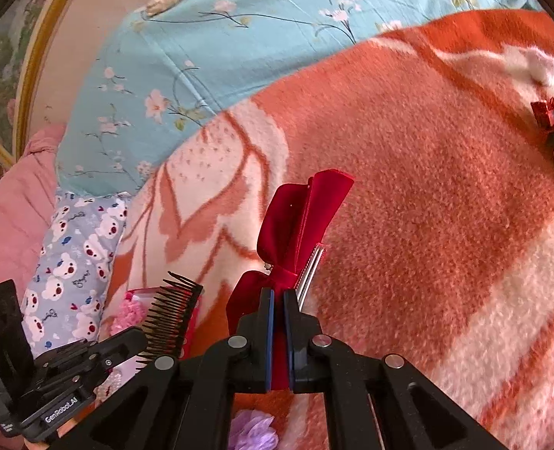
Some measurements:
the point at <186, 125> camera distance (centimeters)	41.5
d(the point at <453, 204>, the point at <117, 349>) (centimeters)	26.9
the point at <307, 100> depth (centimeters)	29.8
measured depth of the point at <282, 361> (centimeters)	10.7
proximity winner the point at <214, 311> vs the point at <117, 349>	point at <117, 349>
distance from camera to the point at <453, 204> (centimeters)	13.6
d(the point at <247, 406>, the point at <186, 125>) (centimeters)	46.4
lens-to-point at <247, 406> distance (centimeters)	17.2
